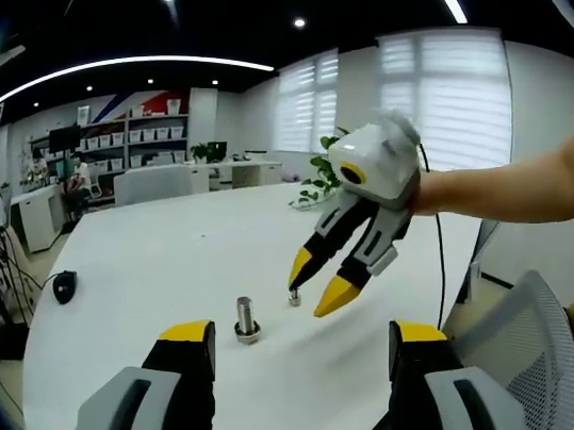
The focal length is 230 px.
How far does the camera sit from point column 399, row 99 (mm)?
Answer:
Depth: 2175 mm.
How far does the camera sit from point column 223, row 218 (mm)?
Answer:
Depth: 776 mm.
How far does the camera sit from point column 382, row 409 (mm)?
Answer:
Depth: 159 mm.
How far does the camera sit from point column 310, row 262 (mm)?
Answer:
Depth: 233 mm.
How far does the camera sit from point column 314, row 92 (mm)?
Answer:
Depth: 3297 mm.
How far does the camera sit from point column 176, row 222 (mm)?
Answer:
Depth: 709 mm.
